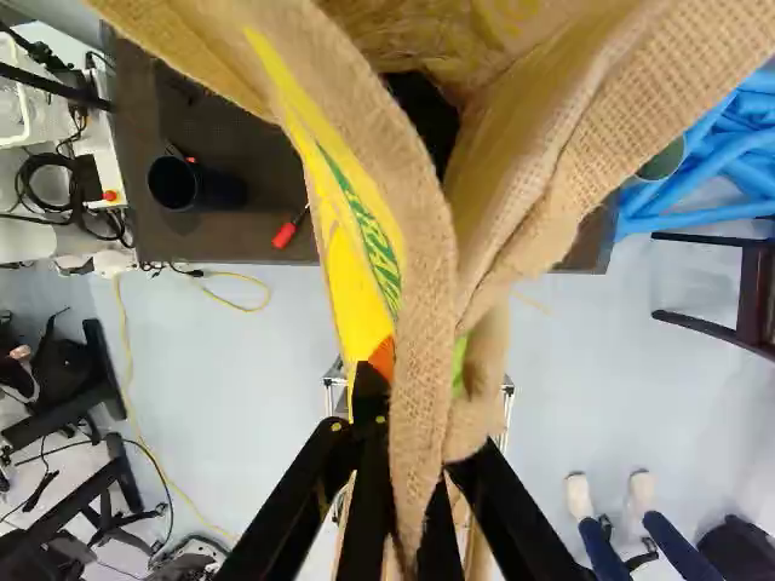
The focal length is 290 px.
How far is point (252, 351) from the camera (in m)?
1.496
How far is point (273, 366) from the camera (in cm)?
150.7
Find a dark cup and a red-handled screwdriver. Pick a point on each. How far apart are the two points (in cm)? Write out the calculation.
Dark cup: pixel (182, 184), depth ≈ 52.8 cm
Red-handled screwdriver: pixel (283, 236), depth ≈ 64.5 cm
Difference in the image plane ≈ 15.9 cm
Depth difference = 64.5 − 52.8 = 11.7 cm
Distance = √(difference in the image plane² + depth difference²) = √(15.9² + 11.7²) = 19.7 cm
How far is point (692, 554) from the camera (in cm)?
116.4
